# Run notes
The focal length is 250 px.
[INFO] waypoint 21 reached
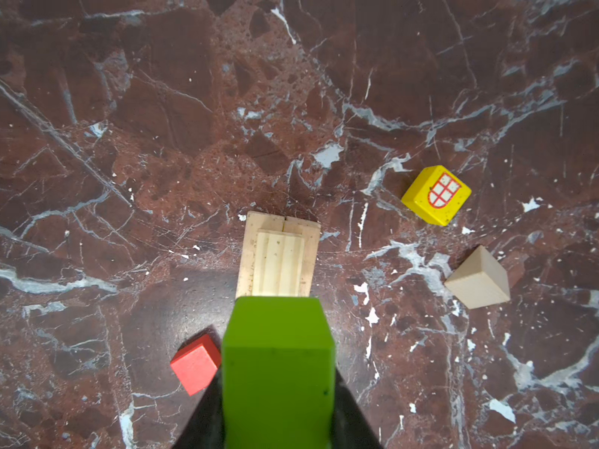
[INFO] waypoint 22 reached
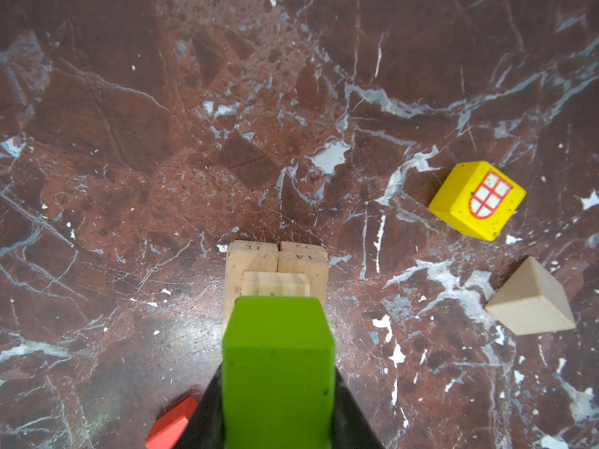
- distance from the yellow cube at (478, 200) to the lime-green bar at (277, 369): 0.128m
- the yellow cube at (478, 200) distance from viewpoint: 0.138m
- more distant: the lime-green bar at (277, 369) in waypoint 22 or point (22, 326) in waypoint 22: point (22, 326) in waypoint 22
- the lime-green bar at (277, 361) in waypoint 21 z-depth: 0.066m
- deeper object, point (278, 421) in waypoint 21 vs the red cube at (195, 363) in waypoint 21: the red cube at (195, 363) in waypoint 21
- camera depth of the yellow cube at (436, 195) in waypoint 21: 0.184m
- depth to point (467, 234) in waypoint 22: 0.155m
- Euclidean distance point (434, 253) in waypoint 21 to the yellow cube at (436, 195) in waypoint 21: 0.049m
